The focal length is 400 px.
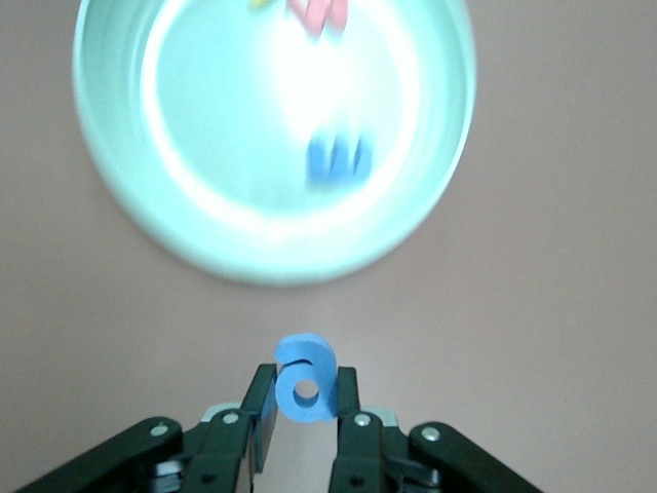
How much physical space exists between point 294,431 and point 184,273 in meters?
0.119

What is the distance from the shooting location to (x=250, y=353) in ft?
0.781

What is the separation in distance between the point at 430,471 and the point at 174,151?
0.628ft

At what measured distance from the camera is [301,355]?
0.466 ft

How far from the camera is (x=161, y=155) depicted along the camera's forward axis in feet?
0.692

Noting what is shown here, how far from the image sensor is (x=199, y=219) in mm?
211

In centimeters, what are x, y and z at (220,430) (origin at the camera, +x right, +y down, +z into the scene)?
(-3.1, 5.1, 11.2)

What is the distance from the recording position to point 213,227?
0.212m

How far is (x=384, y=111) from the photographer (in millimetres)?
230

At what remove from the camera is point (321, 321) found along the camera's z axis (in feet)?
0.796

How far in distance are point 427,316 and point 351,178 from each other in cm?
10.0

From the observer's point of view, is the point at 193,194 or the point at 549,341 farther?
the point at 549,341

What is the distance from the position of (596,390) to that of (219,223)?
0.281 metres

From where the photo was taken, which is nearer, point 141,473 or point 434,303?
point 141,473

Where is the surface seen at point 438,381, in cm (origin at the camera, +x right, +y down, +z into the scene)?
(7.0, 8.5, 25.9)

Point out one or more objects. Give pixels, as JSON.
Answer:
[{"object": "rounded blue foam letter", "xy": [305, 381]}, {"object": "green plate", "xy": [122, 196]}]

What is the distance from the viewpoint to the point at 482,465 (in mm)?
97

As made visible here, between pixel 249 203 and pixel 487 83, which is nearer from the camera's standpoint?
pixel 249 203
